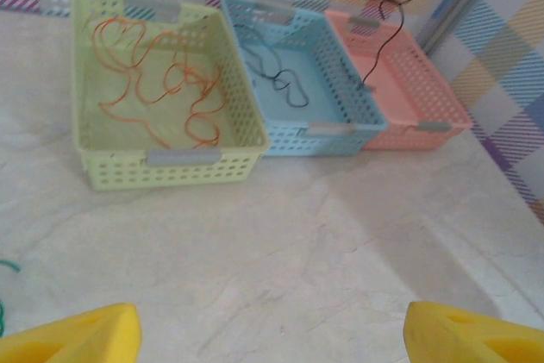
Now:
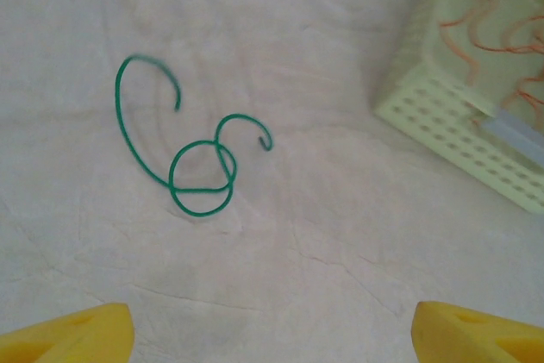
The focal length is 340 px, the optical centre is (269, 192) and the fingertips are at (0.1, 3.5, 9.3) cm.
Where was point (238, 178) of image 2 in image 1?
[7, 309]
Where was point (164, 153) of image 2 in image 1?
out of view
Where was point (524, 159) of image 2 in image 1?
[196, 162]
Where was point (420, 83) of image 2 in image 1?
[95, 162]
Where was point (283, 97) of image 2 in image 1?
[14, 225]
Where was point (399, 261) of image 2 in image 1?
[172, 269]
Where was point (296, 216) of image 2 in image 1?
[76, 296]
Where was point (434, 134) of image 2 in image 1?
[141, 179]
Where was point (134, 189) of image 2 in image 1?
out of view
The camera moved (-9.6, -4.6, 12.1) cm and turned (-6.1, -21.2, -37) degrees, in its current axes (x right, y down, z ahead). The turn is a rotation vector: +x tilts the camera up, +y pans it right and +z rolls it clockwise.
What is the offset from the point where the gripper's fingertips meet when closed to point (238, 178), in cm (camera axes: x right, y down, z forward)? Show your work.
Match in image 1: (7, 309)
Lens distortion: small
Corrected for the turn = (7, 309) rotated by (6.1, 21.2, 37) degrees = (161, 144)
Disparity in x = 161 - 238 = -77 px
Pixels from centre = 161 - 269 = -108 px
Depth = (focal length * move right - pixels from centre * move ahead) / disparity = (340 * (-9.6) - (-108) * 12.1) / (-77) = (-3264 - (-1306.8)) / (-77) = -1957.2 / (-77) = 25.4 cm
Right of the camera = (x - centre x) * depth / focal length = (238 - 269) * 25.4 / 340 = -2.3 cm
Down from the camera = (y - centre y) * depth / focal length = (178 - 192) * 25.4 / 340 = -1.0 cm
Offset = (right, down, depth) - fingertips = (-2.3, -1.0, 25.4) - (0.1, 3.5, 9.3) = (-2.4, -4.5, 16.1) cm
Is that point where the fingertips would close? no
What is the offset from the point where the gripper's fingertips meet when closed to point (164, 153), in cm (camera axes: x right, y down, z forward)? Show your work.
Match in image 1: out of view, so can't triangulate
Depth by eye ~ 24.5 cm
Right of the camera = (x - centre x) * depth / focal length = (164 - 269) * 24.5 / 340 = -7.6 cm
Down from the camera = (y - centre y) * depth / focal length = (153 - 192) * 24.5 / 340 = -2.8 cm
Offset = (right, down, depth) - fingertips = (-7.6, -2.8, 24.5) - (0.1, 3.5, 9.3) = (-7.7, -6.3, 15.2) cm
Is that point where the fingertips would close? no
